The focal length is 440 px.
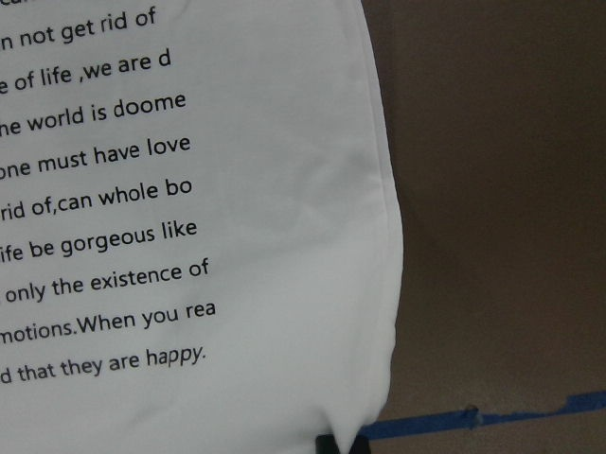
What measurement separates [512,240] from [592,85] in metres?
0.089

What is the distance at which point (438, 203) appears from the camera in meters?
0.230

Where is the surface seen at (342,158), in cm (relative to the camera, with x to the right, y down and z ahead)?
(1.9, -3.4, 21.9)

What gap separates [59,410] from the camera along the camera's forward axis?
9.12 inches

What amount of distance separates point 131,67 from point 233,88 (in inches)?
2.05

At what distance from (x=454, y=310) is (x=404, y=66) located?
13.1 centimetres

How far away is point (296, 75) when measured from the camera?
218 mm

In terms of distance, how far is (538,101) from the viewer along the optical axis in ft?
0.739

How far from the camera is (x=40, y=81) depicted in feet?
0.722

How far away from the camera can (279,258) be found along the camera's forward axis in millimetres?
222

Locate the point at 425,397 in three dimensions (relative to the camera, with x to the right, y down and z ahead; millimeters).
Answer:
(66, 93, 237)

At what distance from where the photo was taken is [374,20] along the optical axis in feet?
0.738

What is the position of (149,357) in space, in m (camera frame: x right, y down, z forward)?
(-0.080, 0.068, 0.227)

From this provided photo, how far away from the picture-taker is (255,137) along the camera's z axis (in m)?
0.220

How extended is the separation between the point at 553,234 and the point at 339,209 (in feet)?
0.374

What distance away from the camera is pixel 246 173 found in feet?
0.724

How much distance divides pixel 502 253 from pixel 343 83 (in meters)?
0.122

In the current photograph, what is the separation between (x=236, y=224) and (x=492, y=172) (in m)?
0.136
